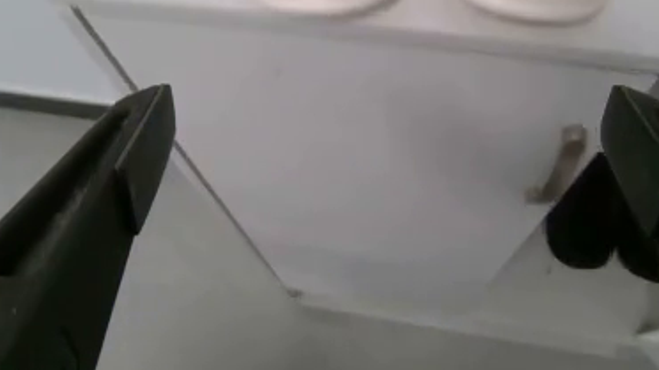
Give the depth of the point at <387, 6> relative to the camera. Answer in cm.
Looks like 25.6 centimetres.

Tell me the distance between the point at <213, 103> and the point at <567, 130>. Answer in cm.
Around 20.9 centimetres.

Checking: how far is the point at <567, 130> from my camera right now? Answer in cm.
It's 31.8 centimetres away.

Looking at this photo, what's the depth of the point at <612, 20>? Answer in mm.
Approximately 239 millimetres.

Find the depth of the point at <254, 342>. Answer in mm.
I'd say 1044 millimetres.

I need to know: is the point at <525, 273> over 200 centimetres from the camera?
no

